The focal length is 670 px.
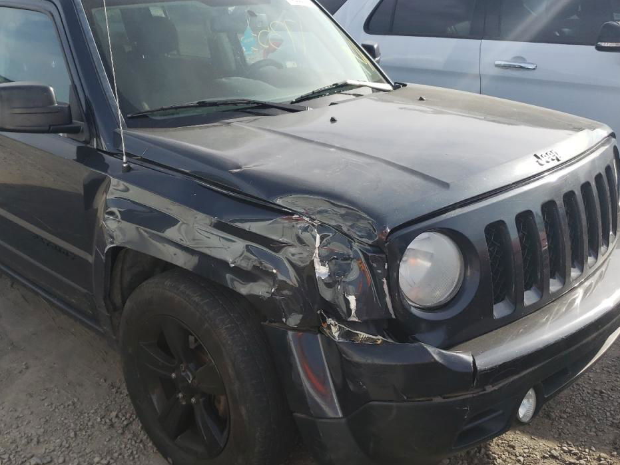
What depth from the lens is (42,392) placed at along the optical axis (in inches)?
127

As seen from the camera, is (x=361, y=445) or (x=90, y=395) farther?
(x=90, y=395)

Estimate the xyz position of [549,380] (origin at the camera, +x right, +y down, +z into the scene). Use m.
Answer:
(0.80, 0.50, 2.33)

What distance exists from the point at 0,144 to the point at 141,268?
118 centimetres

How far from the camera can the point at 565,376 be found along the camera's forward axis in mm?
2371

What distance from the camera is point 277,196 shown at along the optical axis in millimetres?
2073

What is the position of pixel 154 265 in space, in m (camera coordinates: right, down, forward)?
(-0.61, 0.13, 2.58)

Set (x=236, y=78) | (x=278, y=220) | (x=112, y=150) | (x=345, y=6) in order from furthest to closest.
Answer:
(x=345, y=6) → (x=236, y=78) → (x=112, y=150) → (x=278, y=220)

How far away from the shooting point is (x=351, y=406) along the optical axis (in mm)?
2002

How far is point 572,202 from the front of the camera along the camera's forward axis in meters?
2.45

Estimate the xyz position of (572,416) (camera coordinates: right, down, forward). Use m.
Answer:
(1.14, 0.80, 3.02)

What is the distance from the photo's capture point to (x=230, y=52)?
3.11 meters

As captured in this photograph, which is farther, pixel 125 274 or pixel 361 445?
pixel 125 274

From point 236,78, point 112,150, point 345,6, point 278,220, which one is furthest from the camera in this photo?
point 345,6

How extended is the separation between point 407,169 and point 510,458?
1338 mm

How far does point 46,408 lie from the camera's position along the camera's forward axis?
3.11 meters

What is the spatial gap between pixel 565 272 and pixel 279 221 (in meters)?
1.03

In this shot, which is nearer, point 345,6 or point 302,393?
point 302,393

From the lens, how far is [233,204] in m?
2.15

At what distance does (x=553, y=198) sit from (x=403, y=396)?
890 millimetres

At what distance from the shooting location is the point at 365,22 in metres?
5.85

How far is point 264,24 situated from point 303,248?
180 centimetres

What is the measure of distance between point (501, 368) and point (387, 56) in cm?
415
